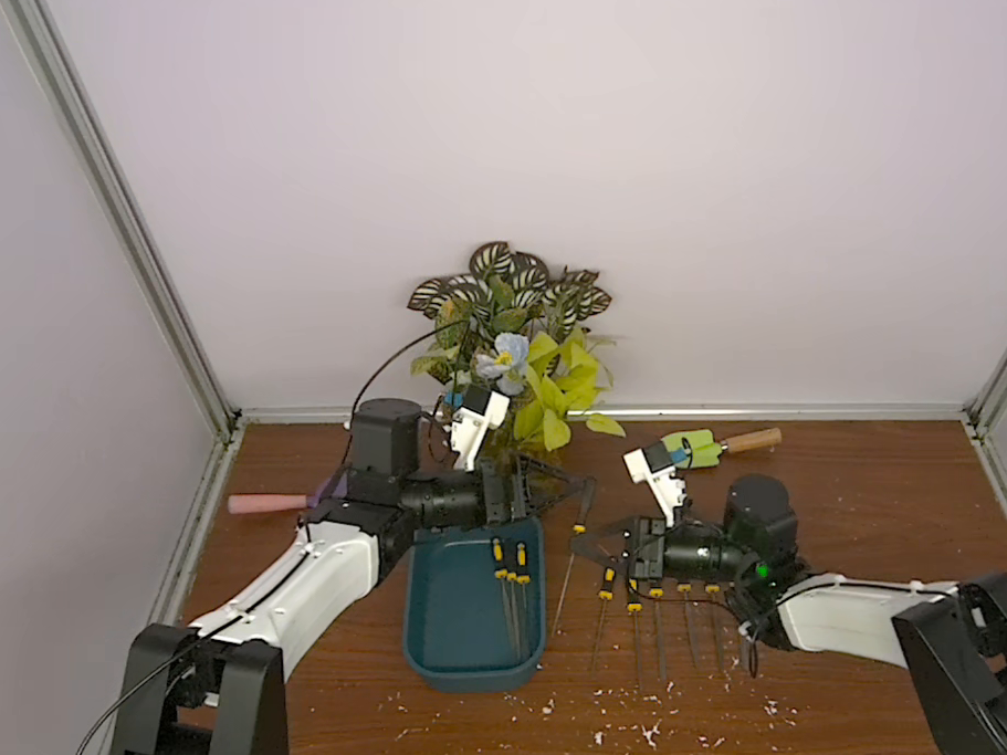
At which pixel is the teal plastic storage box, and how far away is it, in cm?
(469, 632), 99.8 cm
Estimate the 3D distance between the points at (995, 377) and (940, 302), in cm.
18.0
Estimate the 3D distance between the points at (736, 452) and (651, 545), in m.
0.433
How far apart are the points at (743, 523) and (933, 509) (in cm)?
51.6
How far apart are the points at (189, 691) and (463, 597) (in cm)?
51.7
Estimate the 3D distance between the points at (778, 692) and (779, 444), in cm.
39.2
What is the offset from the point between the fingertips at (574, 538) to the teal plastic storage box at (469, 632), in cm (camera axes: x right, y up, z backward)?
-12.8, -12.6, -14.1
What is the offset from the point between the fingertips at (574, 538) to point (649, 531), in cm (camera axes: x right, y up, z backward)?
7.7, 1.0, 3.0
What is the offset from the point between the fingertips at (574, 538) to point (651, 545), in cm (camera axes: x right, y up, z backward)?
7.6, -0.3, 5.8
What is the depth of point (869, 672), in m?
0.972
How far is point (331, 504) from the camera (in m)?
0.710
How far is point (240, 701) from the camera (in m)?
0.480
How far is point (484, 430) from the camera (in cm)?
80.7
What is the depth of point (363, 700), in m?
0.946
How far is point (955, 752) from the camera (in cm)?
55.1
